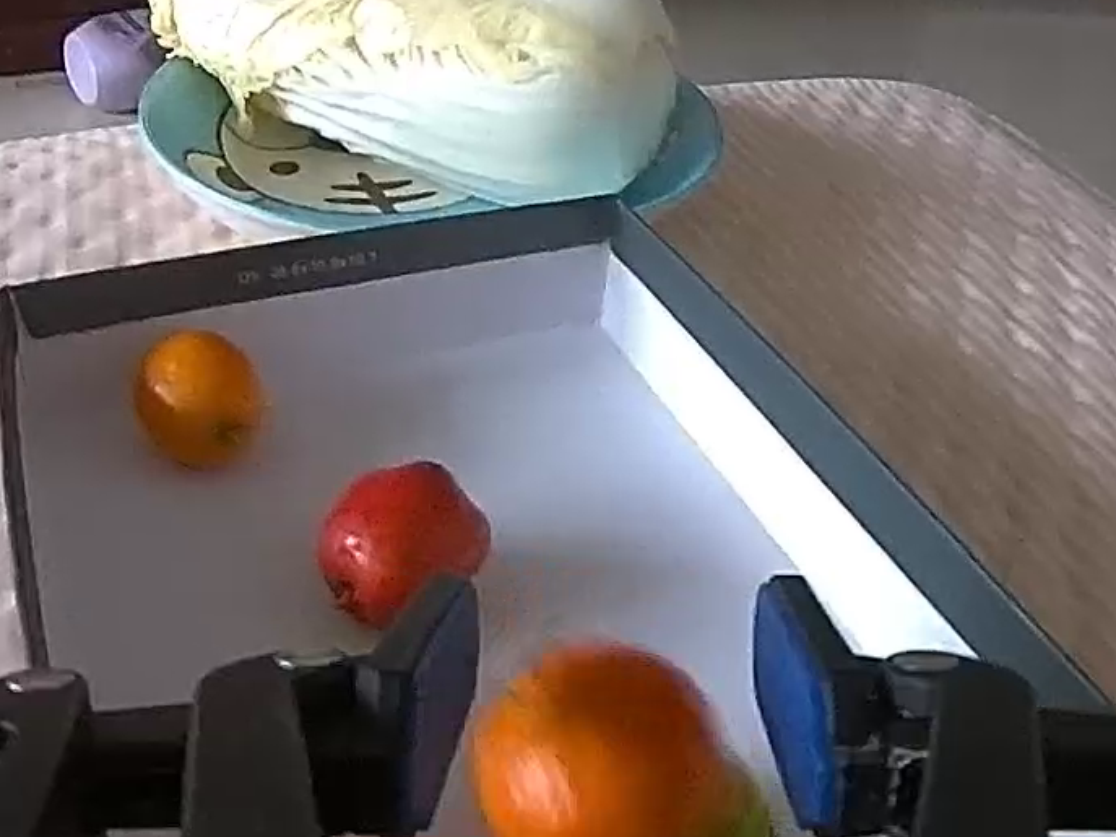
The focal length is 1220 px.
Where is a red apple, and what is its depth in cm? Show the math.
Pixel: (403, 538)
Edge pixels: (324, 580), (468, 497)
Size in the image = sqrt((468 - 324)^2 + (580 - 497)^2) = 166 px
Actual size: about 3.5 cm
Depth = focal length * actual size / size in the image = 1220 * 3.5 / 166 = 25.7 cm
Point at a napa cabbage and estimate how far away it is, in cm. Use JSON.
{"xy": [428, 43], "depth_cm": 38.1}
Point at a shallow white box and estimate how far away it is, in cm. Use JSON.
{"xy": [558, 311], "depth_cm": 35.7}
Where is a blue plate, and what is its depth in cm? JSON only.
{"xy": [679, 173], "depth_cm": 40.4}
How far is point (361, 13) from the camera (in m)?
0.388
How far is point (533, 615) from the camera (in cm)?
26.6
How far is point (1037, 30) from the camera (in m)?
2.472
